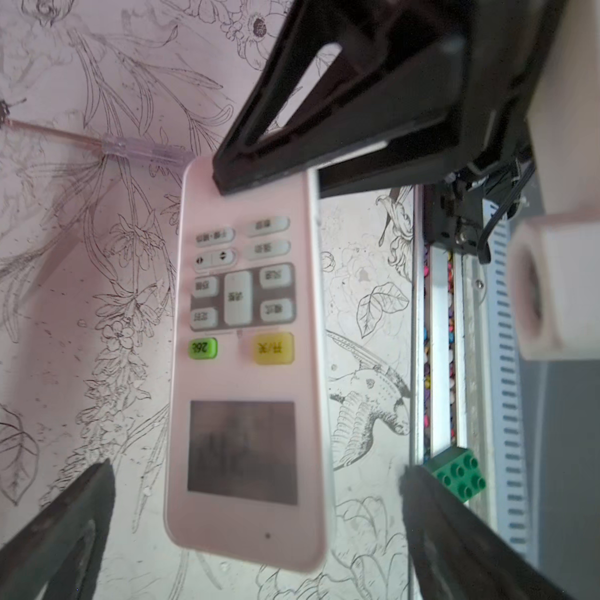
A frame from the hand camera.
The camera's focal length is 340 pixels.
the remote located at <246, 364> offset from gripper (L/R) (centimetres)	0.2 left
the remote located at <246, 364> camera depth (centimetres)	10.9
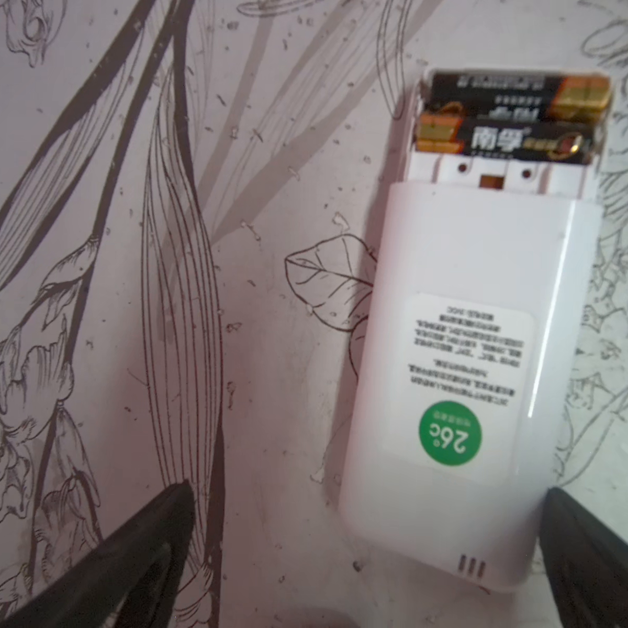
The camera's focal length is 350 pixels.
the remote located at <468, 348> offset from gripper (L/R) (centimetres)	2.8 right
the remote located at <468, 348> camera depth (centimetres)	9.0
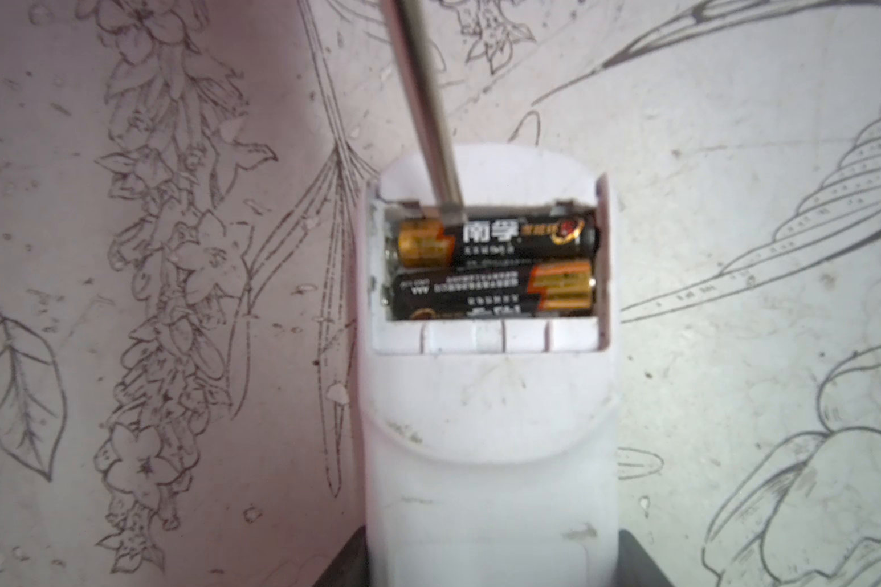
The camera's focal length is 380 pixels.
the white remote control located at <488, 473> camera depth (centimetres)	7.9
